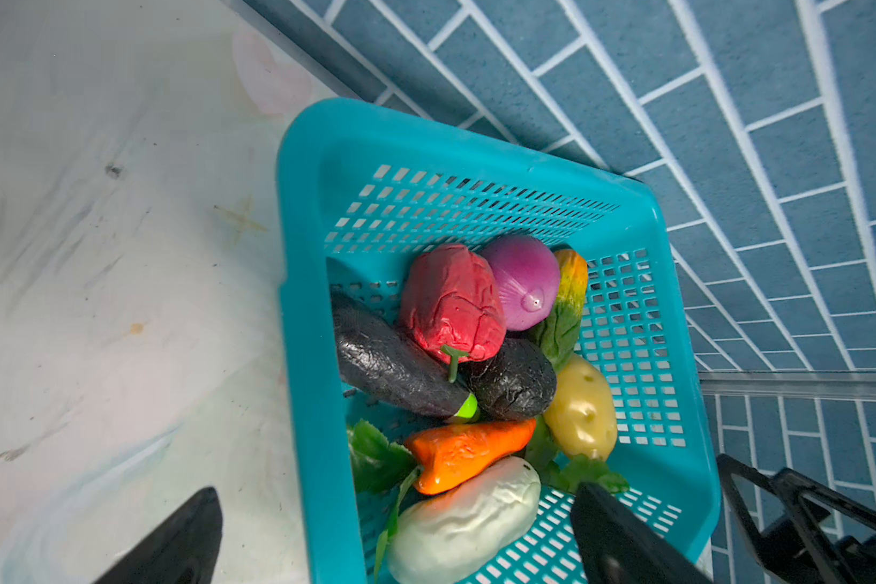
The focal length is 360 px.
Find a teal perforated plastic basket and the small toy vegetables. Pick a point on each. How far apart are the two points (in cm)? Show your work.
Teal perforated plastic basket: pixel (307, 275), depth: about 12.7 cm
Small toy vegetables: pixel (451, 303), depth: about 21.4 cm
Difference in the image plane: about 6.6 cm
Depth difference = 21.4 - 12.7 = 8.7 cm
Distance = sqrt(difference in the image plane^2 + depth difference^2) = sqrt(6.6^2 + 8.7^2) = 10.9 cm
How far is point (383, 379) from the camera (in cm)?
20.0
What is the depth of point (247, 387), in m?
0.197
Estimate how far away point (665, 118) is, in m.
0.254
